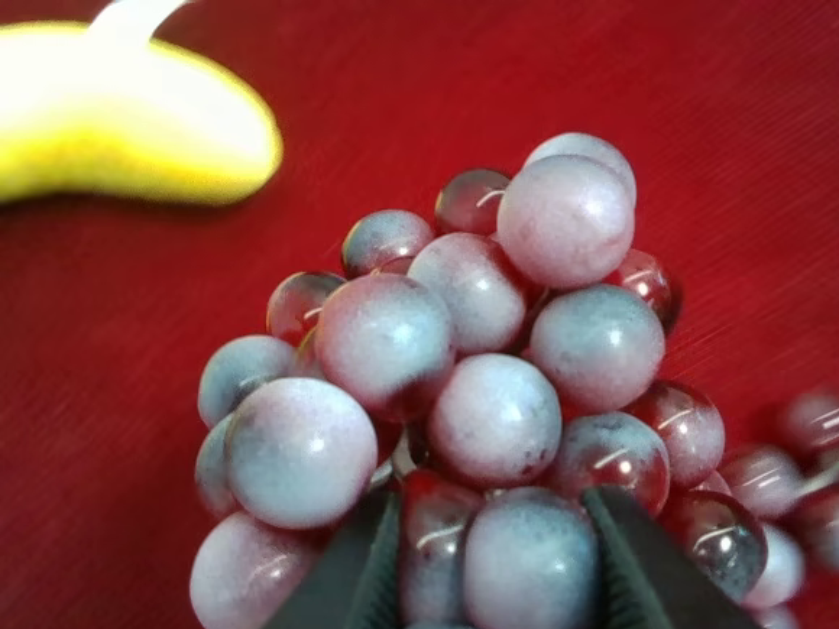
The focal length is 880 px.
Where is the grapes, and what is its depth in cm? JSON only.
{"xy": [478, 420], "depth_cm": 10.7}
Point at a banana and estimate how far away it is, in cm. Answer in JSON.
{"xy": [132, 122], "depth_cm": 24.0}
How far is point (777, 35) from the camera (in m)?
0.267
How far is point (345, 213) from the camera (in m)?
0.262
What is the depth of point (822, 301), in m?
0.236
